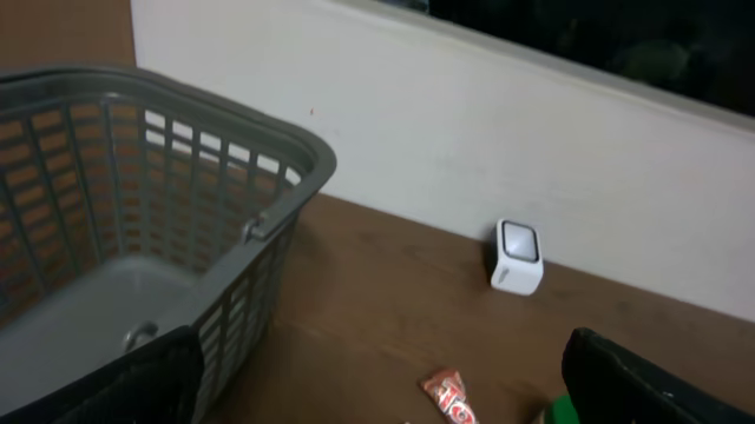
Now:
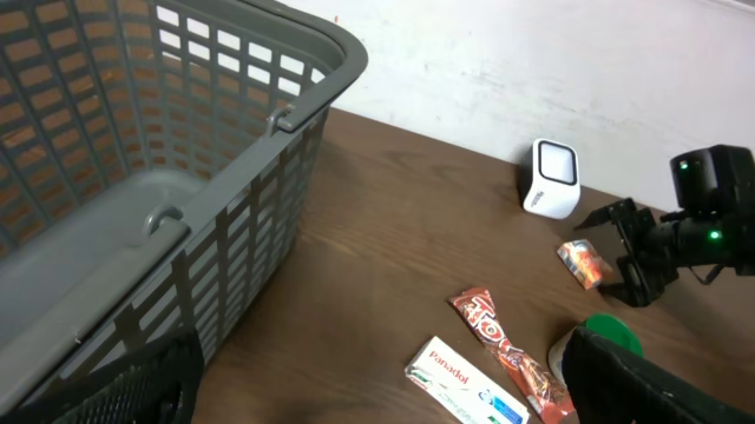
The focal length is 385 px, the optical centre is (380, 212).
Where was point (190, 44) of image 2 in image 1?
[174, 143]
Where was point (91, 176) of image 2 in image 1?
[62, 265]
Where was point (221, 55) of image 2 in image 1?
[202, 154]
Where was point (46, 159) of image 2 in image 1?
[20, 252]
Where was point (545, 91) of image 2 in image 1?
[504, 176]
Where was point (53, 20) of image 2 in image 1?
[46, 126]
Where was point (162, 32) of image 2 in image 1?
[148, 132]
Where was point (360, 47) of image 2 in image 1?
[329, 153]
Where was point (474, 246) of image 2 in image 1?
[445, 326]
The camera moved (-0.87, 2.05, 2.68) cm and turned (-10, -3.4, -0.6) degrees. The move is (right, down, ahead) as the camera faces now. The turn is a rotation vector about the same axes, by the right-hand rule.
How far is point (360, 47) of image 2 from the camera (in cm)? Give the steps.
In image 1: (329, 153)
Lens distortion: small
Without the rotation = (329, 153) rotated by (10, 3.4, 0.6) degrees = (351, 82)
Shift in y = 82 - 47 = 35 px
Pixels from centre = 82 - 212 = -130 px
Depth = (focal length * move down - pixels from centre * move ahead) / shift = (385 * 2.05 - (-130) * 2.68) / 35 = (789.25 - (-348.4)) / 35 = 1137.65 / 35 = 32.5 cm
